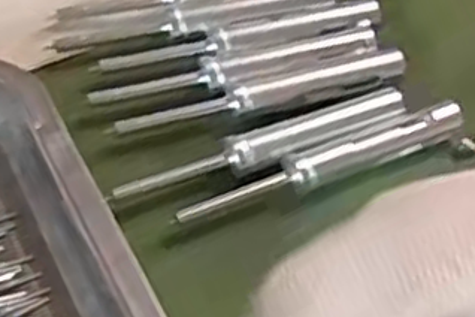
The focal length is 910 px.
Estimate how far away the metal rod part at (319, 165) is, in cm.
41.7
